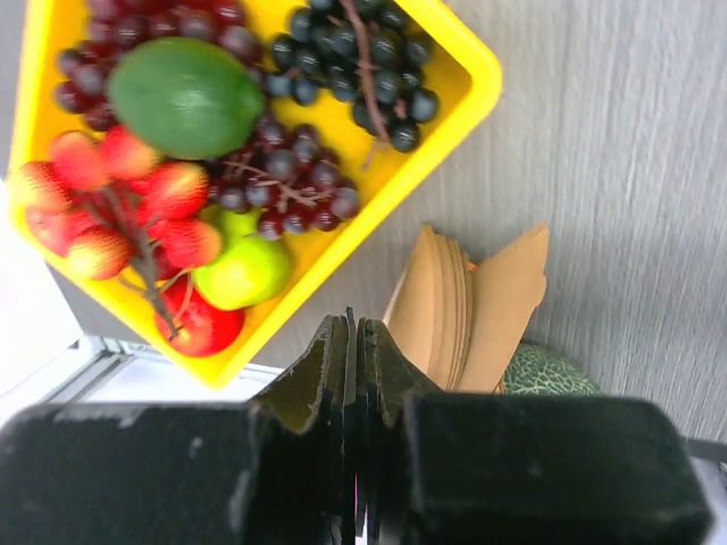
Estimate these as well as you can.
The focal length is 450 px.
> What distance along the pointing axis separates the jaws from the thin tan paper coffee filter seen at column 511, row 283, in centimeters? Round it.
8
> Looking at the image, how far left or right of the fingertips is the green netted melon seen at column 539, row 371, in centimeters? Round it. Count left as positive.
-11
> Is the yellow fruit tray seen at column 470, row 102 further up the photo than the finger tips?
yes
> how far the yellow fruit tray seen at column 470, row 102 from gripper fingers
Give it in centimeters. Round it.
13
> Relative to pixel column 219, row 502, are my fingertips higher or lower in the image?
higher
